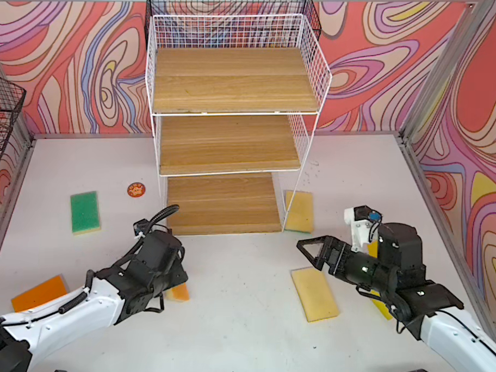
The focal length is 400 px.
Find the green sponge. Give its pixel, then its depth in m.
(84, 206), 1.048 m
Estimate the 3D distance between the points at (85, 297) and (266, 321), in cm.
46.6
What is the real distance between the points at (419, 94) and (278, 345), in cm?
85.1
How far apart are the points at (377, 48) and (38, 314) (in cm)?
102.3
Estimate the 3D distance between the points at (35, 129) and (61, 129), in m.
0.081
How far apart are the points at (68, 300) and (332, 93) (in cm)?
95.9
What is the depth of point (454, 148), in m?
1.068
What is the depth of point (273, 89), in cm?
73.8
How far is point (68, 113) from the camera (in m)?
1.209
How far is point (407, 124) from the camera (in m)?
1.254
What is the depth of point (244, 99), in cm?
71.9
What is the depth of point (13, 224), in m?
1.028
